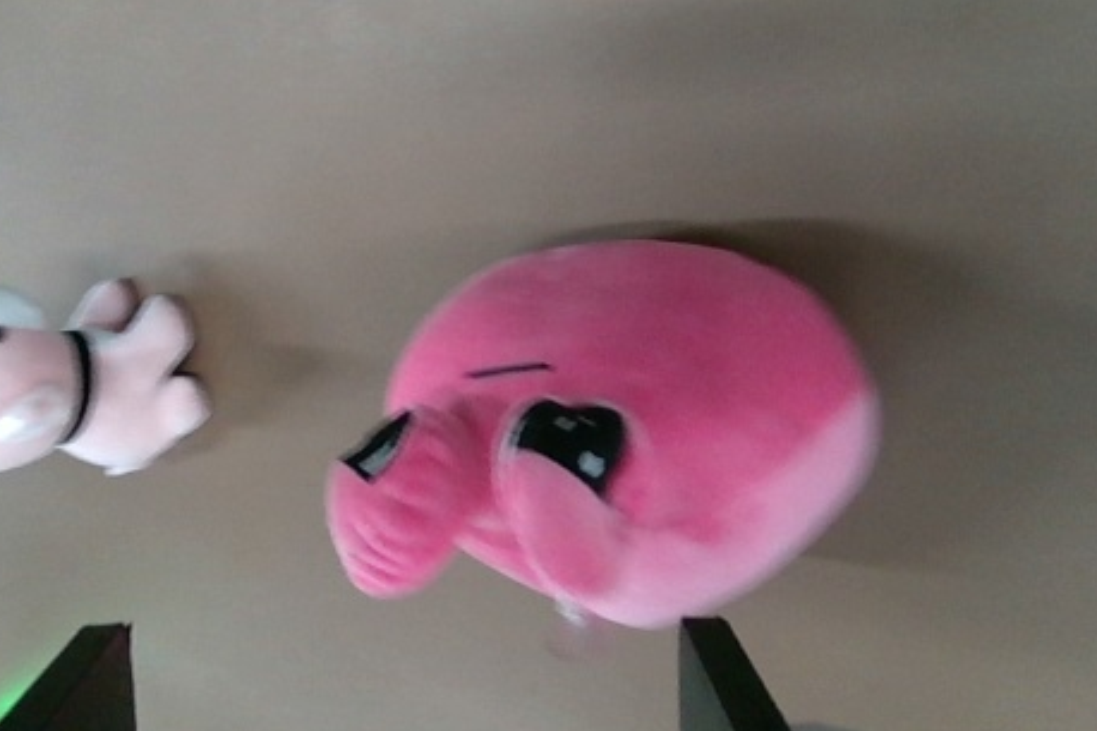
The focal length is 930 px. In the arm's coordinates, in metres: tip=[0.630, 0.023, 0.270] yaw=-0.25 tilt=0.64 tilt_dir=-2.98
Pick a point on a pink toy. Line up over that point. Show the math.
Pink toy: at (655, 415)
Where the gripper would land: (768, 289)
Offset right in the image ≈ -0.008 m
Offset up in the image ≈ -0.017 m
Image right, in the arm's axes = (cos(yaw), sin(yaw)) = (cos(-0.25), sin(-0.25)) = (0.969, -0.247)
Image up, in the arm's axes = (-sin(yaw), cos(yaw)) = (0.247, 0.969)
Move = offset right × image right + offset up × image up = -0.008 × (0.969, -0.247) + (-0.017) × (0.247, 0.969) = (-0.012, -0.014) m
Target = tip + move = (0.630, 0.023) + (-0.012, -0.014) = (0.618, 0.009) m
Distance to move = √((-0.012)² + (-0.014)²) = 0.018 m
Lined up before moving (within 0.02 m)? 0.018 < 0.02, so yes
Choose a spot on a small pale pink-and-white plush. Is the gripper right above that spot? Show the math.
Small pale pink-and-white plush: at (8, 379)
Where the gripper would land: (768, 289)
Offset right in the image ≈ -0.390 m
Offset up in the image ≈ -0.106 m
Image right, in the arm's axes = (cos(yaw), sin(yaw)) = (cos(-0.25), sin(-0.25)) = (0.969, -0.247)
Image up, in the arm's axes = (-sin(yaw), cos(yaw)) = (0.247, 0.969)
Move = offset right × image right + offset up × image up = -0.390 × (0.969, -0.247) + (-0.106) × (0.247, 0.969) = (-0.404, -0.006) m
Target = tip + move = (0.630, 0.023) + (-0.404, -0.006) = (0.226, 0.017) m
Distance to move = √((-0.404)² + (-0.006)²) = 0.404 m
Lined up (within 0.02 m)? 0.404 ≥ 0.02, so no
